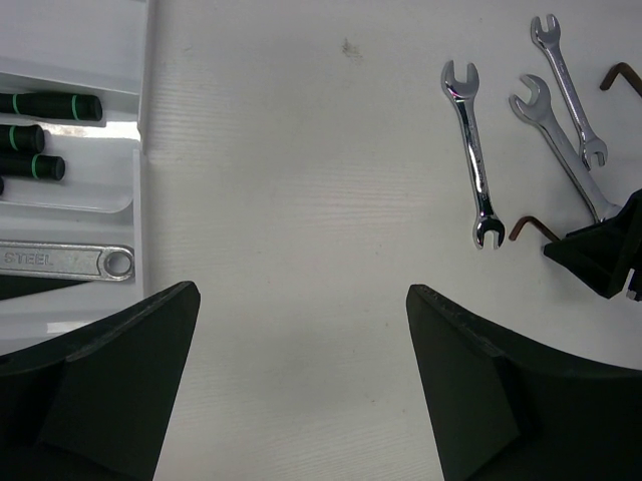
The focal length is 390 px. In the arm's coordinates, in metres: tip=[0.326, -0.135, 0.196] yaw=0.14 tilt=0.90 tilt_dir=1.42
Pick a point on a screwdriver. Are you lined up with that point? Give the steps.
Screwdriver: pixel (47, 104)
Going straight down, the gripper lands at: (238, 260)
Gap right in the image ≈ -0.127 m
Gap up in the image ≈ 0.107 m
Image right, in the arm's axes = (cos(yaw), sin(yaw)) = (cos(0.14), sin(0.14)) = (0.990, 0.140)
Image up, in the arm's axes = (-sin(yaw), cos(yaw)) = (-0.140, 0.990)
Move = gap right × image right + gap up × image up = -0.127 × (0.990, 0.140) + 0.107 × (-0.140, 0.990) = (-0.141, 0.088) m
New position = tip + move = (0.326, -0.135) + (-0.141, 0.088) = (0.185, -0.047) m
Distance to move = √((-0.141)² + 0.088²) = 0.166 m
Lined up (within 0.02 m)? 0.166 ≥ 0.02, so no
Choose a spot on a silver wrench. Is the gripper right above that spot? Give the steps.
Silver wrench: pixel (592, 145)
Going straight down, the gripper lands at: (238, 260)
Gap right in the image ≈ 0.370 m
Gap up in the image ≈ 0.116 m
Image right, in the arm's axes = (cos(yaw), sin(yaw)) = (cos(0.14), sin(0.14)) = (0.990, 0.140)
Image up, in the arm's axes = (-sin(yaw), cos(yaw)) = (-0.140, 0.990)
Move = gap right × image right + gap up × image up = 0.370 × (0.990, 0.140) + 0.116 × (-0.140, 0.990) = (0.350, 0.167) m
New position = tip + move = (0.326, -0.135) + (0.350, 0.167) = (0.676, 0.032) m
Distance to move = √(0.350² + 0.167²) = 0.388 m
Lined up (within 0.02 m)? 0.388 ≥ 0.02, so no
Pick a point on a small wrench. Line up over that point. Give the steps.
Small wrench: pixel (30, 260)
Going straight down, the gripper lands at: (238, 260)
Gap right in the image ≈ -0.142 m
Gap up in the image ≈ 0.004 m
Image right, in the arm's axes = (cos(yaw), sin(yaw)) = (cos(0.14), sin(0.14)) = (0.990, 0.140)
Image up, in the arm's axes = (-sin(yaw), cos(yaw)) = (-0.140, 0.990)
Move = gap right × image right + gap up × image up = -0.142 × (0.990, 0.140) + 0.004 × (-0.140, 0.990) = (-0.141, -0.016) m
New position = tip + move = (0.326, -0.135) + (-0.141, -0.016) = (0.185, -0.151) m
Distance to move = √((-0.141)² + (-0.016)²) = 0.142 m
Lined up already (within 0.02 m)? 0.142 ≥ 0.02, so no
